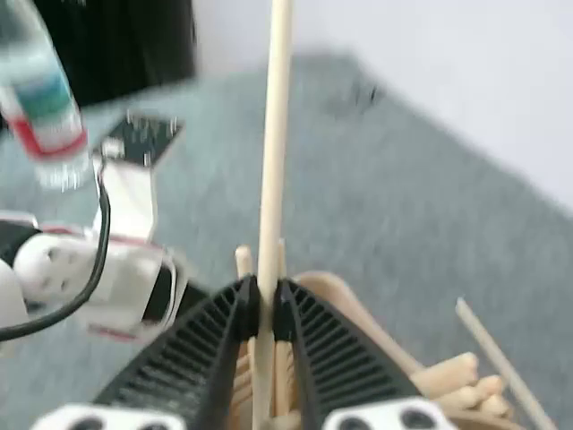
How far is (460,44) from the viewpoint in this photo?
0.560 metres

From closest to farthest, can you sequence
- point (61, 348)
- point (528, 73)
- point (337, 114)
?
1. point (61, 348)
2. point (528, 73)
3. point (337, 114)

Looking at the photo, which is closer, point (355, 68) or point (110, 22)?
point (355, 68)

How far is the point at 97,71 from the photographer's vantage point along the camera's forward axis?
1.360 meters

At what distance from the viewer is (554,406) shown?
32.3 cm

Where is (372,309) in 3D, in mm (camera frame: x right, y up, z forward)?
(85, -93, 388)

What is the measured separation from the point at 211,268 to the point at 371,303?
0.530ft

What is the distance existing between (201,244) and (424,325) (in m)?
0.236

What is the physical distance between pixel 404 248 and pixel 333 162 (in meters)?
0.164

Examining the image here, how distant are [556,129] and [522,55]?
97mm

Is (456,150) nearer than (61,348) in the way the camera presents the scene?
No

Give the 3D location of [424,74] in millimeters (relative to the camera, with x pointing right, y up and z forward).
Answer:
(221, 213, 636)

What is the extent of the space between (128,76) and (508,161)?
125.9 cm

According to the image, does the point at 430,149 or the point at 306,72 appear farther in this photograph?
the point at 306,72

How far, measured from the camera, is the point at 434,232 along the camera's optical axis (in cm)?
46.0

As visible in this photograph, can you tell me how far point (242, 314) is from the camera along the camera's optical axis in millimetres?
115

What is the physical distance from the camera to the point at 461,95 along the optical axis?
0.590 metres

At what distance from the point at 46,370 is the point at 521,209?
1.713 feet

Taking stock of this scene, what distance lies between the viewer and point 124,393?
8.1cm

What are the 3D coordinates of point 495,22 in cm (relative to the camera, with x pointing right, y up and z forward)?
(26.2, 23.3, 50.4)

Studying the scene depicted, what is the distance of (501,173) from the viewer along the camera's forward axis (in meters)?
0.534

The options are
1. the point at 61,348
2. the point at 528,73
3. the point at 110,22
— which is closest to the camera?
the point at 61,348

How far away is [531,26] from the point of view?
0.468 m
